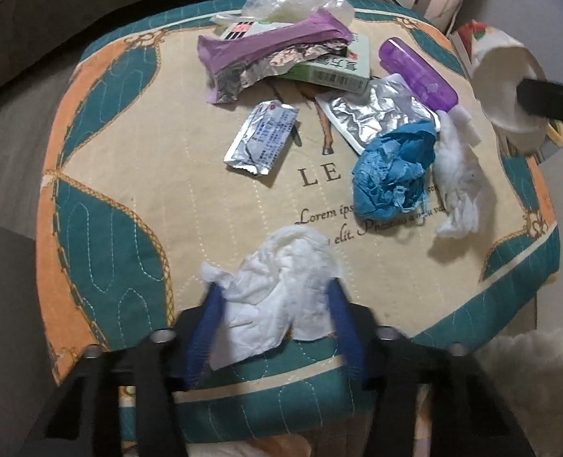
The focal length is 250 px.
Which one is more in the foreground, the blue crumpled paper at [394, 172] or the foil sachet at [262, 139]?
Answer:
the blue crumpled paper
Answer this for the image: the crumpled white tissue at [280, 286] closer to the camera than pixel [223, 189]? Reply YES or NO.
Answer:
YES
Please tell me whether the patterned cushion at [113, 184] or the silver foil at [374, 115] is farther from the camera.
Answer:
the silver foil
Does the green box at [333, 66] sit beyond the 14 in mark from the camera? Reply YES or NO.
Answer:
NO
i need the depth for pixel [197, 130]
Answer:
15.4 cm
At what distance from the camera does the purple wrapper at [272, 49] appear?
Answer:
13.8 cm
